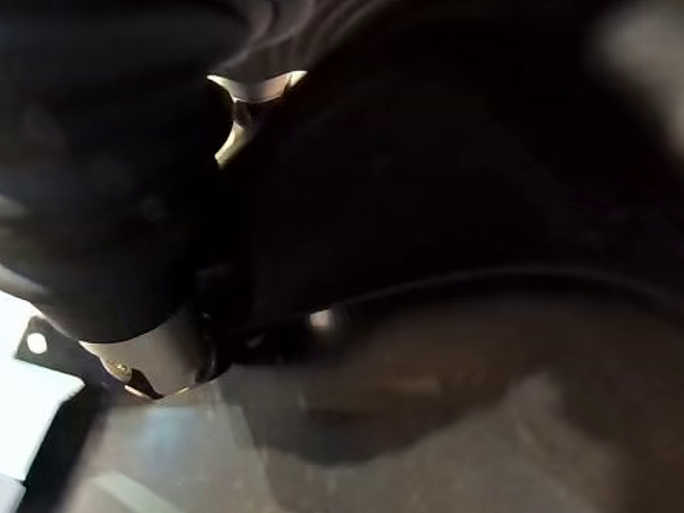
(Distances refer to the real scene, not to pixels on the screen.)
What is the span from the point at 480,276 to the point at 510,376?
2.5cm

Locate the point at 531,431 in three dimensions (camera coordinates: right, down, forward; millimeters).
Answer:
(37, 35, 95)

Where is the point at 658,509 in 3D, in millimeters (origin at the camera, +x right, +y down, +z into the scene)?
(58, 47, 91)

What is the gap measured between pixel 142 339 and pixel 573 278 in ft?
0.293

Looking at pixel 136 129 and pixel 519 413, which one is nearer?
pixel 136 129

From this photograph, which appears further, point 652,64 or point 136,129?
point 652,64

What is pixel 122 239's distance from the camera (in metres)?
0.077

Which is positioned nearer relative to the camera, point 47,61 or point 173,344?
point 47,61

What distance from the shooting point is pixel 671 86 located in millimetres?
99

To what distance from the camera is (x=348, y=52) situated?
13.0 cm

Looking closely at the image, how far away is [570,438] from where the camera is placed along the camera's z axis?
0.293ft

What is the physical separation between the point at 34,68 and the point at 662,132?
108mm

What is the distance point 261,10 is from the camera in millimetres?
63

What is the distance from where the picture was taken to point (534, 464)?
0.098 m

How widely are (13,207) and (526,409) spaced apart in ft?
0.322

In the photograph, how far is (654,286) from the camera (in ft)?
0.298

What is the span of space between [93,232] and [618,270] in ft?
0.317

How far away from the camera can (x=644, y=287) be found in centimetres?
9.2

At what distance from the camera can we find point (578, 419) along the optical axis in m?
0.089

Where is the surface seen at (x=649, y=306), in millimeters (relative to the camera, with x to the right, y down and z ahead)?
(54, 9, 90)
